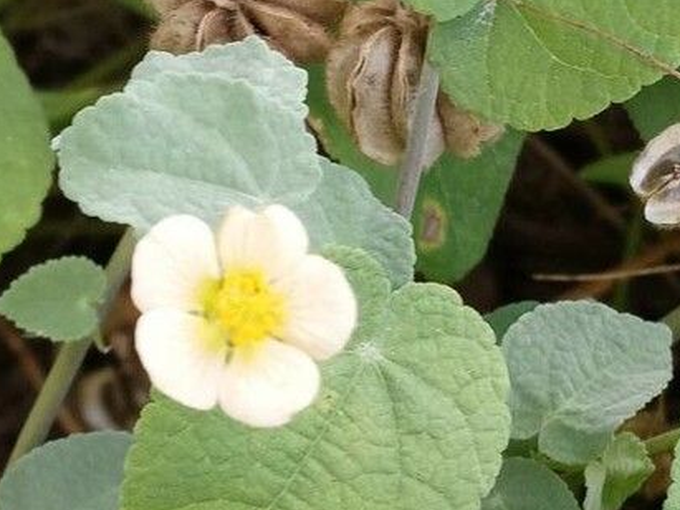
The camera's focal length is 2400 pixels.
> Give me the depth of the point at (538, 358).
About 238 millimeters.
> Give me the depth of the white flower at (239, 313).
About 201 millimeters.
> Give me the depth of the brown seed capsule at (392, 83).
About 238 millimeters.
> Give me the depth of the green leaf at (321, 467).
About 215 millimeters.
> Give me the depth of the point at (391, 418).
About 216 millimeters.
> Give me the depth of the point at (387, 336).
About 217 millimeters.
